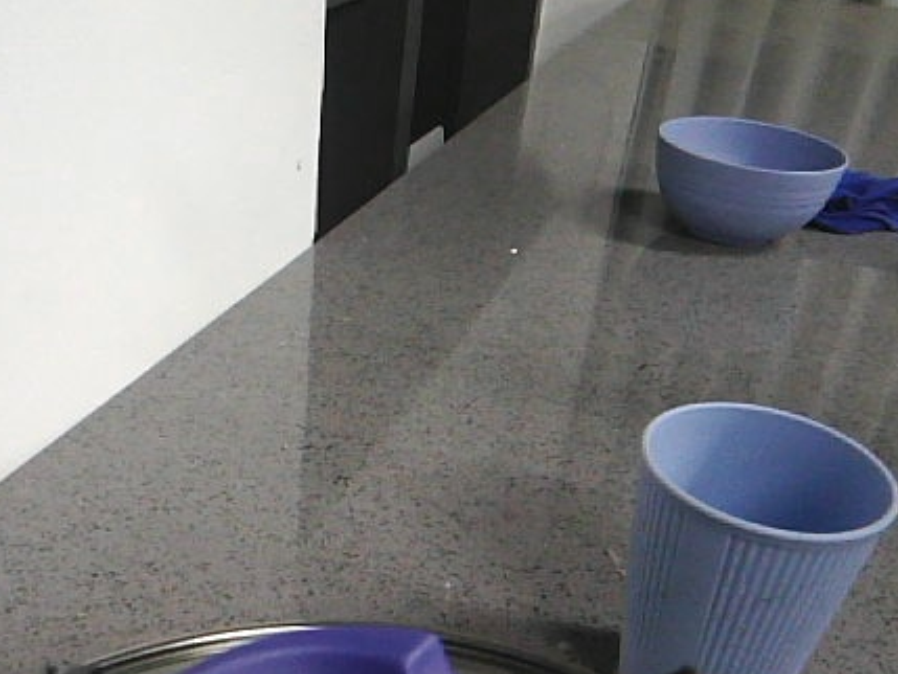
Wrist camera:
Question: check: width of the blue bowl < 30 centimeters? (Y/N)
Answer: Y

Question: I'd like the distance from the camera to the ribbed light-blue cup.
Answer: 31.0 centimeters

